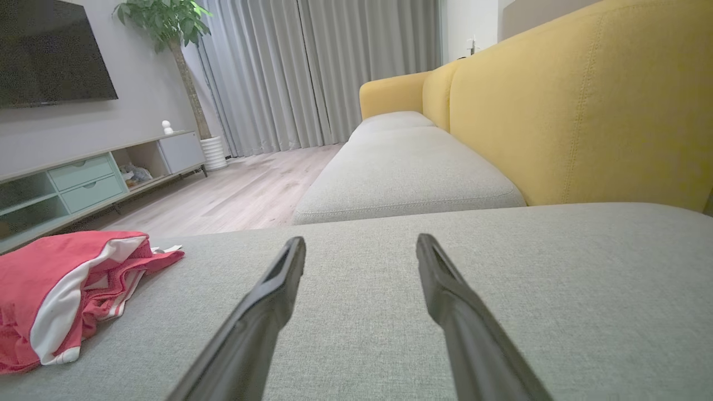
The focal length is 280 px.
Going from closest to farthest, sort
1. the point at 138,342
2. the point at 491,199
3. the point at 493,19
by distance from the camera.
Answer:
the point at 138,342
the point at 491,199
the point at 493,19

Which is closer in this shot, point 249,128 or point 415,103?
point 415,103

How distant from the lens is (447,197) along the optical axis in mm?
612

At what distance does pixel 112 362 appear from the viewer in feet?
0.827

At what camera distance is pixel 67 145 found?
6.273 feet

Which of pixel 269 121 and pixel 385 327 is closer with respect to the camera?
pixel 385 327

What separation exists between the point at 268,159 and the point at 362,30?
1827 mm

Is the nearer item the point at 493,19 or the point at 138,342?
the point at 138,342

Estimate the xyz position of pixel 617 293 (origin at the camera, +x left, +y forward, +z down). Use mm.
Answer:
(-232, 237, 63)

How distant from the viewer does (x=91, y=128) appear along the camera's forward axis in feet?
6.803

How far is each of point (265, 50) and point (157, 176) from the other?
6.500ft

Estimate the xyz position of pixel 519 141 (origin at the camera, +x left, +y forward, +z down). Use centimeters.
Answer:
(-39.0, 65.6, -19.6)

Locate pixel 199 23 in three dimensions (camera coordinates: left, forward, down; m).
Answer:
(1.580, 2.673, -2.005)

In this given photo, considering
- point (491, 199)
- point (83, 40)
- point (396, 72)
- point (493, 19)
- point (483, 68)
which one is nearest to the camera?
point (491, 199)

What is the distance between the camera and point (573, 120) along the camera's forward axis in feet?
1.582

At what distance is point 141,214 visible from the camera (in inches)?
79.17

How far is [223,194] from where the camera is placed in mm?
2173

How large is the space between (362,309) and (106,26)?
11.044 feet

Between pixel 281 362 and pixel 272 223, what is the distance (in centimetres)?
134.5

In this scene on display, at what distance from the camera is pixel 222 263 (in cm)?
39.0

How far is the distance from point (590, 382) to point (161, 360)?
1.118ft

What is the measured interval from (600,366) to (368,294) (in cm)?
18.5

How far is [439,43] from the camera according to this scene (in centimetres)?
307.9
